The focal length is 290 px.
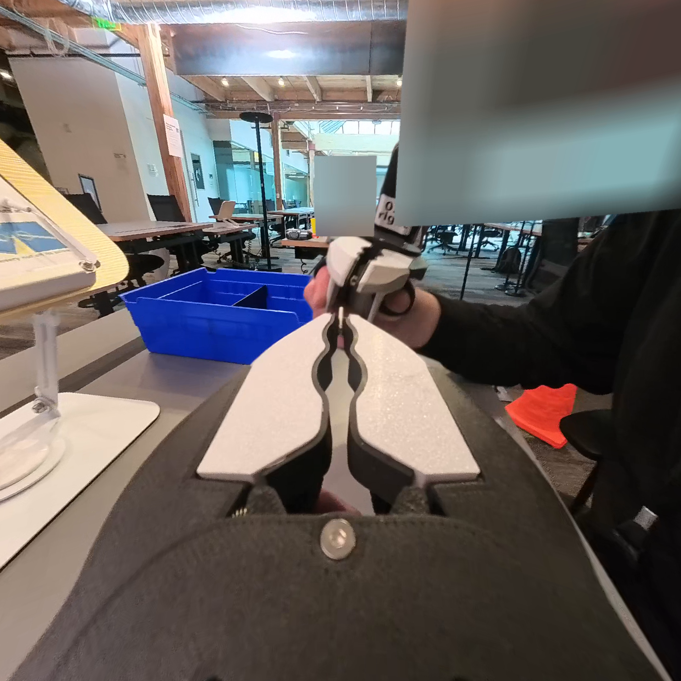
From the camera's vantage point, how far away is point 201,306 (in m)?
0.41

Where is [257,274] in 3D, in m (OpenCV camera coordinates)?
(-0.172, -0.137, 0.592)

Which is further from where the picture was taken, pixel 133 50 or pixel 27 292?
pixel 133 50

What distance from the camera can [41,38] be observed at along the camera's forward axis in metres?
4.15

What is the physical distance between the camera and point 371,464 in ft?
0.23

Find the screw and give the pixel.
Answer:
(341, 317)

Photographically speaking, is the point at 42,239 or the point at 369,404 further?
the point at 42,239

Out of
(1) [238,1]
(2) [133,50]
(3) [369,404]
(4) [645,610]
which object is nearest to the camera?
(3) [369,404]

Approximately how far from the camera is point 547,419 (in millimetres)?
1387

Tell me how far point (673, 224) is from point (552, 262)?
2565mm

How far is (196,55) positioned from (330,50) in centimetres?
170.5

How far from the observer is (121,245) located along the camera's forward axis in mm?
2056

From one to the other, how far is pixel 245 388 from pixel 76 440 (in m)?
0.34

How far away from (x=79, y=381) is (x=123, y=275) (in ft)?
0.65

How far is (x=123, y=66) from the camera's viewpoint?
470.7cm

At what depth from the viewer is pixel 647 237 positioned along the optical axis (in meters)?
0.28

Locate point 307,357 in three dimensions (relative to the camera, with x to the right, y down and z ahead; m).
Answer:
(-0.011, 0.006, 0.098)

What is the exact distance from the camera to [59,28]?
383.3cm
